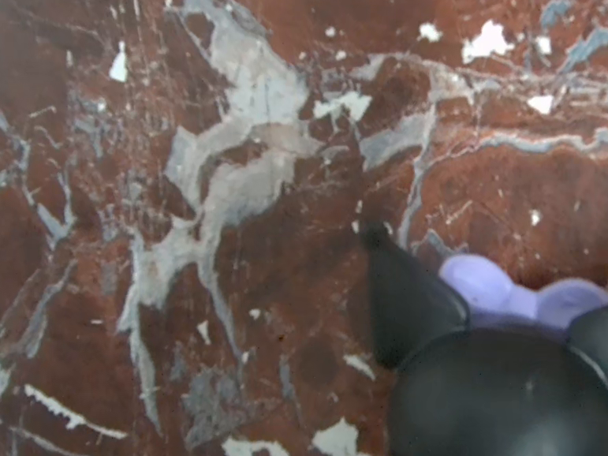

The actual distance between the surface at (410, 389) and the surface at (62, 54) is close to 0.117 m.
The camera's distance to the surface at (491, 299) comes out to 0.087 m.
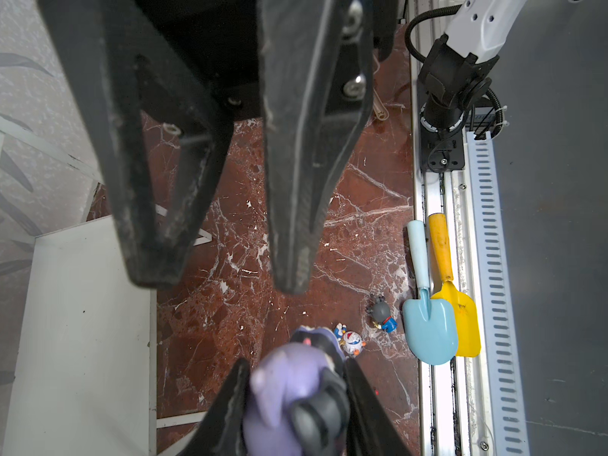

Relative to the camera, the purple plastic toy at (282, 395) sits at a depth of 0.071 m.
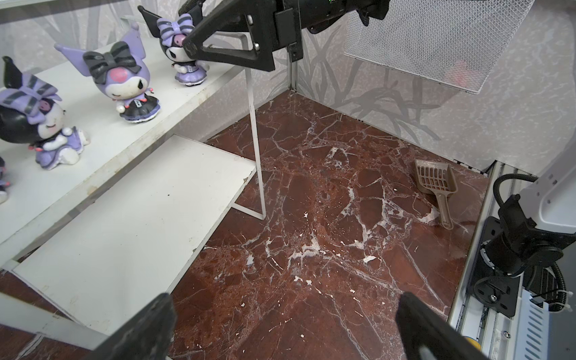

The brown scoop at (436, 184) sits 0.583 m from the camera.
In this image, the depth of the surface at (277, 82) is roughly 0.905 m.
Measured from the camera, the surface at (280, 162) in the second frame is 0.054 m away.
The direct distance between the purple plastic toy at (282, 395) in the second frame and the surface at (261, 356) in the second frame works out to 0.401 m.
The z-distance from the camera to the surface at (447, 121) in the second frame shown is 0.448 m.
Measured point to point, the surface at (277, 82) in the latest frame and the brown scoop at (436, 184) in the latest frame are 0.646 m apart.
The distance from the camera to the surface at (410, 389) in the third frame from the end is 0.081 m.
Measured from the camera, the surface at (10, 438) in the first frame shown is 0.162 m away.
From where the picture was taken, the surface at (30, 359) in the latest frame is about 0.367 m away.
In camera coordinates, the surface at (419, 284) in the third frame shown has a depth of 0.443 m.
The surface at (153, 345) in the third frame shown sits 0.082 m from the camera.
